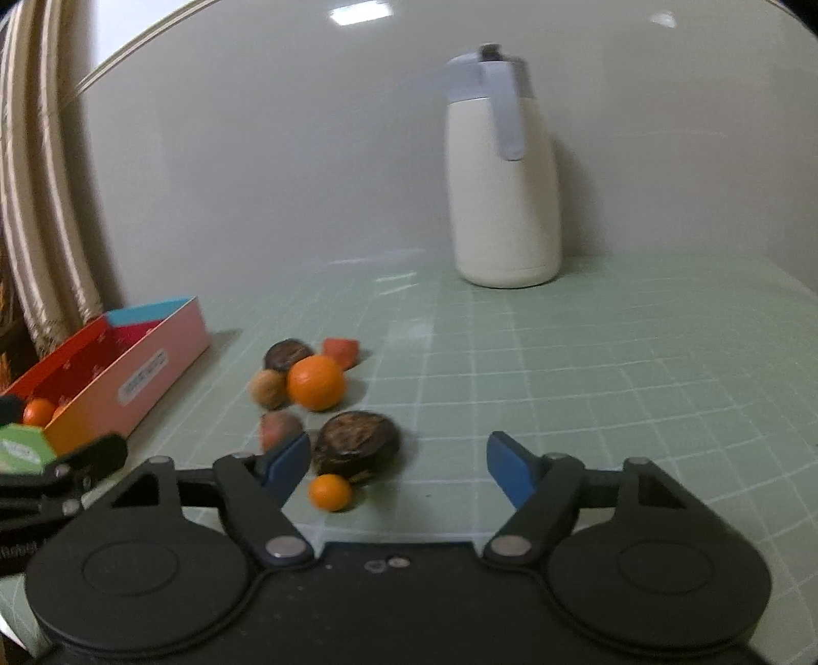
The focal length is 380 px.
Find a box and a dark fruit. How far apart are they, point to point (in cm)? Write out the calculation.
Box: pixel (109, 375), depth ≈ 23.3 cm
Dark fruit: pixel (356, 444), depth ≈ 18.2 cm
Gap across the image ≈ 20.7 cm
Depth gap = 23.3 − 18.2 = 5.1 cm
Distance = √(gap across the image² + depth gap²) = √(20.7² + 5.1²) = 21.3 cm
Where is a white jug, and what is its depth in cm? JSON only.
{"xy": [504, 192], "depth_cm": 35.0}
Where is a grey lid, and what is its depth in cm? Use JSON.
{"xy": [481, 74], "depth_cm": 30.2}
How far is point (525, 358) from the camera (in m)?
0.28
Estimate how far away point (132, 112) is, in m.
0.48
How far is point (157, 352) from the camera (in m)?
0.29
